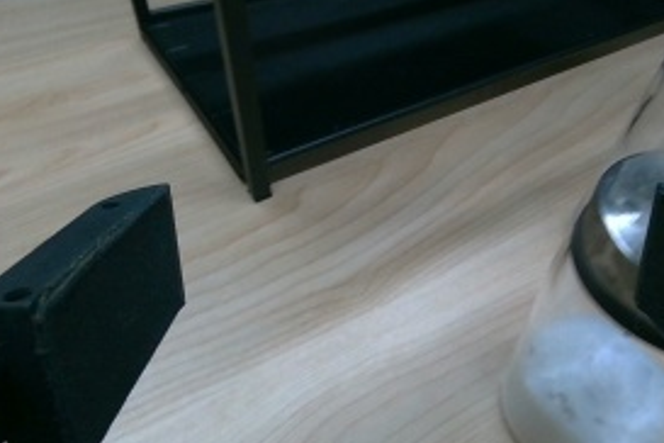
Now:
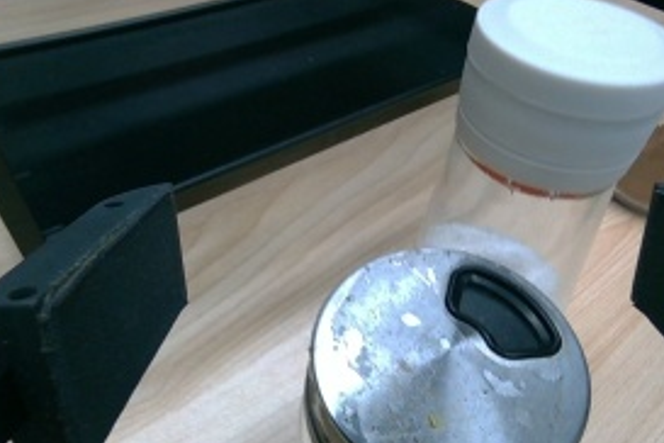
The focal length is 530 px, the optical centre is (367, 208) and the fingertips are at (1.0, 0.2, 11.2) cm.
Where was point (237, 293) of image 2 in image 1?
[420, 218]
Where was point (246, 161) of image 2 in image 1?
[415, 108]
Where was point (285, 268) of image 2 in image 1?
[461, 200]
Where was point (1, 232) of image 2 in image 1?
[216, 156]
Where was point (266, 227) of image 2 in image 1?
[438, 166]
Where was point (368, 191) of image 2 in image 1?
[527, 139]
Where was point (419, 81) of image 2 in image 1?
[570, 42]
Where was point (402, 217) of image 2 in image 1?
[562, 164]
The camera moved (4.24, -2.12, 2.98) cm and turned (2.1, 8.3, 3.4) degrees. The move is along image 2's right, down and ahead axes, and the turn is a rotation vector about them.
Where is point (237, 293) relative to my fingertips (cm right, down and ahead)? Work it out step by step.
In image 1: (420, 218)
Lens distortion: small
Corrected for the turn = (420, 218) rotated by (-2.1, -8.3, -3.4) degrees = (344, 237)
Parallax in x = 344 - 237 = 107 px
Pixels from centre = 344 - 367 = -23 px
Depth = (focal length * move right - pixels from centre * move ahead) / parallax = (530 * 4.24 - (-23) * 2.98) / 107 = (2247.2 - (-68.54)) / 107 = 2315.74 / 107 = 21.6 cm
Right of the camera = (x - centre x) * depth / focal length = (237 - 367) * 21.6 / 530 = -5.3 cm
Down from the camera = (y - centre y) * depth / focal length = (293 - 208) * 21.6 / 530 = 3.5 cm
From the fingertips = (right, down, depth) - fingertips = (-5.3, 3.5, 21.6) - (1.0, 0.2, 11.2) = (-6.3, 3.3, 10.4) cm
Between the fingers? no
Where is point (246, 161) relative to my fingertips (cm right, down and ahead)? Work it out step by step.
In image 1: (415, 108)
Lens distortion: small
Corrected for the turn = (415, 108) rotated by (-2.1, -8.3, -3.4) degrees = (333, 128)
Parallax in x = 333 - 246 = 87 px
Pixels from centre = 333 - 367 = -34 px
Depth = (focal length * move right - pixels from centre * move ahead) / parallax = (530 * 4.24 - (-34) * 2.98) / 87 = (2247.2 - (-101.32)) / 87 = 2348.52 / 87 = 27.0 cm
Right of the camera = (x - centre x) * depth / focal length = (246 - 367) * 27.0 / 530 = -6.2 cm
Down from the camera = (y - centre y) * depth / focal length = (161 - 208) * 27.0 / 530 = -2.4 cm
From the fingertips = (right, down, depth) - fingertips = (-6.2, -2.4, 27.0) - (1.0, 0.2, 11.2) = (-7.2, -2.6, 15.8) cm
Between the fingers? no
